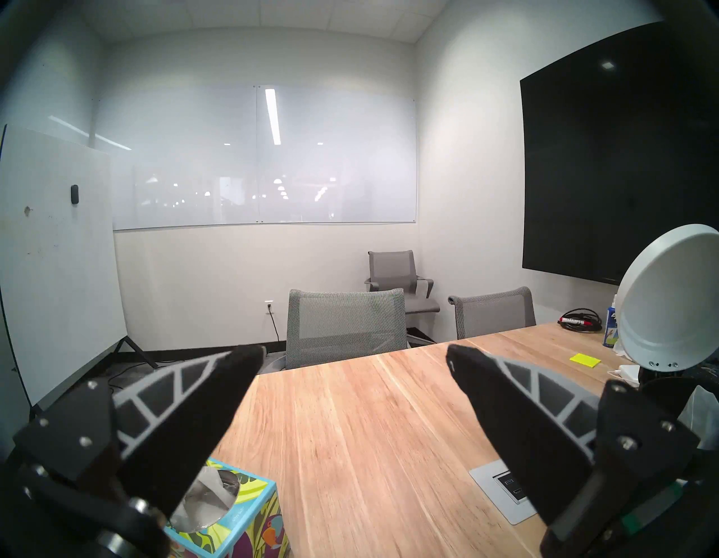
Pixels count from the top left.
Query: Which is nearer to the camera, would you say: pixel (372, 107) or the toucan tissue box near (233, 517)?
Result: The toucan tissue box near (233, 517).
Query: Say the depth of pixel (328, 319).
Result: 104.0 centimeters.
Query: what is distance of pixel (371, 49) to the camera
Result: 230.2 centimeters.
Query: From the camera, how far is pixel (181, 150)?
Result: 204.5 centimeters.
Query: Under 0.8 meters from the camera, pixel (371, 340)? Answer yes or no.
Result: No.
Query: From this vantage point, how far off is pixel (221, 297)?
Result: 229.2 centimeters.
